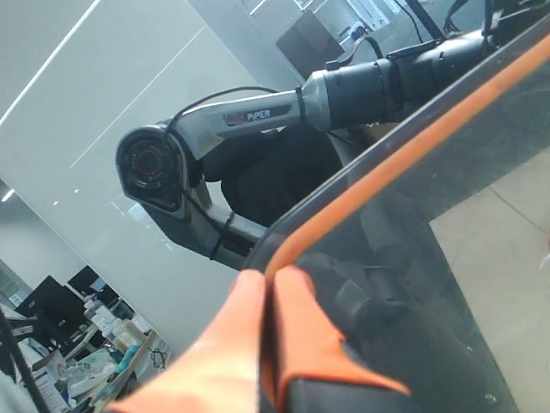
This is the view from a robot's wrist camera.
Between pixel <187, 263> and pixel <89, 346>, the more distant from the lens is pixel <89, 346>.
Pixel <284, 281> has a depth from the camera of 0.11 meters.
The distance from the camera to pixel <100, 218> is 1.89 meters.
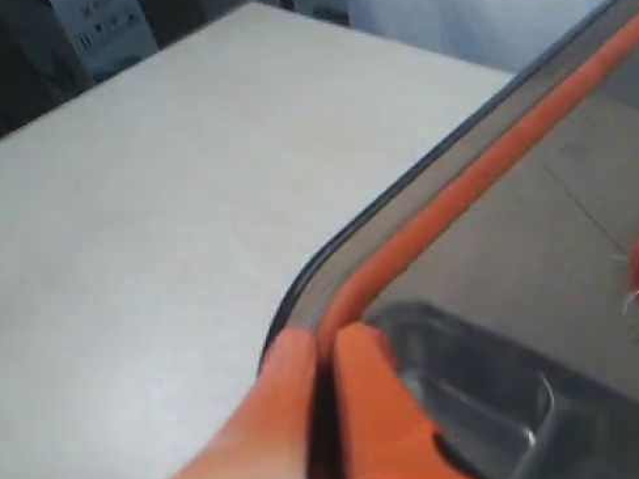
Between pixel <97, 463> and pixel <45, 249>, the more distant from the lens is pixel <45, 249>.
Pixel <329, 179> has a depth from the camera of 0.67 meters.
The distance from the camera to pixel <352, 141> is 0.71 meters.
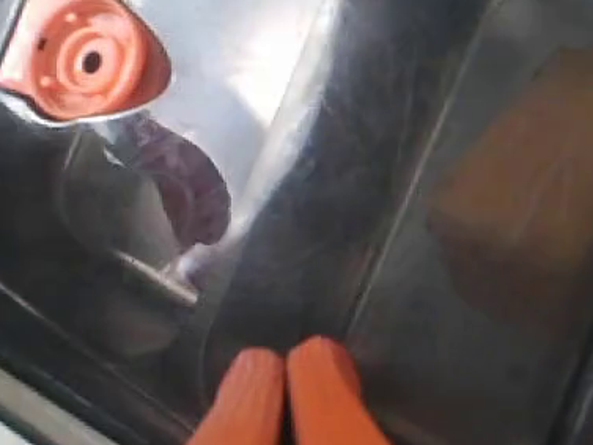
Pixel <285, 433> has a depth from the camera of 0.10 meters.
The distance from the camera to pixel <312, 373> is 0.11 meters.
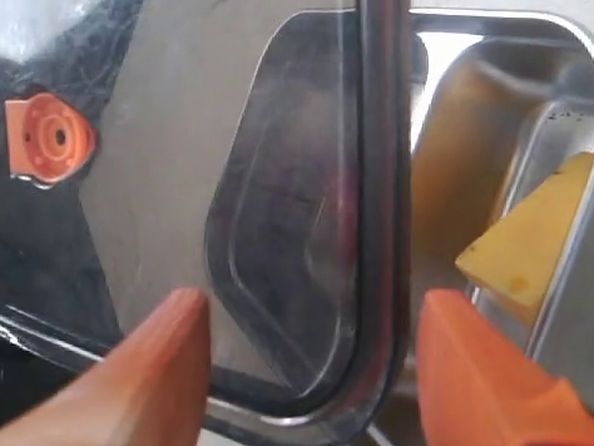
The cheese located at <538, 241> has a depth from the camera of 0.21 meters.
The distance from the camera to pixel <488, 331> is 0.10 meters.
